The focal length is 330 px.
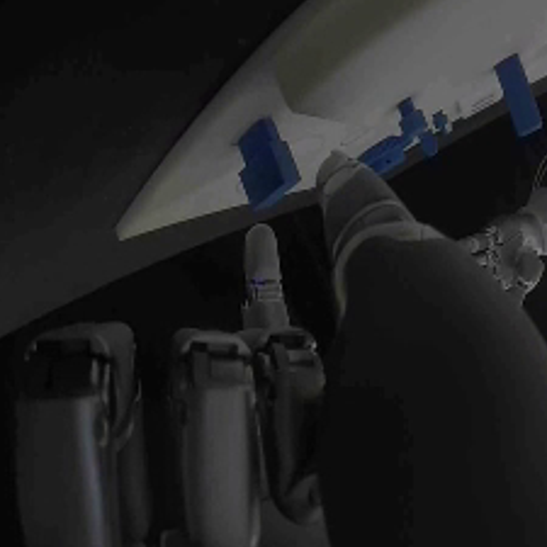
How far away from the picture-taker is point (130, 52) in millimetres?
70

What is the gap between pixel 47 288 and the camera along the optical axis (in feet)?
0.584

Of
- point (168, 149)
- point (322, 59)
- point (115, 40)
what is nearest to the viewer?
point (115, 40)

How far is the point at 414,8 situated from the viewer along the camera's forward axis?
70 millimetres

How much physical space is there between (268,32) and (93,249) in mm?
140

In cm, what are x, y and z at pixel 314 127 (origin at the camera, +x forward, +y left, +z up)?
(18.5, -2.3, 6.9)

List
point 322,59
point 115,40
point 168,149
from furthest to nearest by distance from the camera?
point 168,149
point 322,59
point 115,40

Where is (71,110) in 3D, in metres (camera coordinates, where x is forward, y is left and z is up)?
(0.076, 0.054, 0.035)

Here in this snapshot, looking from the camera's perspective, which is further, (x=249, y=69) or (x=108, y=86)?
(x=249, y=69)

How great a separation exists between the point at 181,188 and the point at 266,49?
0.079m

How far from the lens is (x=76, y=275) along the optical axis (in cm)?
19.5

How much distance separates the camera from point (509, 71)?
0.139 m

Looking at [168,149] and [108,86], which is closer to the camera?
[108,86]

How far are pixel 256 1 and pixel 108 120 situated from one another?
50mm

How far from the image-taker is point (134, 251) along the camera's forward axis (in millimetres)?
229

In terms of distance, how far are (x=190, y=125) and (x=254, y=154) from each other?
2.8 centimetres

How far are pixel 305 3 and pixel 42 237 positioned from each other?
12.5cm

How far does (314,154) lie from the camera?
239 millimetres

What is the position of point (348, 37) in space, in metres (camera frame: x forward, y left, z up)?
(0.080, -0.019, 0.053)

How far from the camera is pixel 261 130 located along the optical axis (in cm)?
12.9

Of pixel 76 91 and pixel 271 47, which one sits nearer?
pixel 76 91

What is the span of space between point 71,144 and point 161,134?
0.112 feet

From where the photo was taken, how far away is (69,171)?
3.89 inches
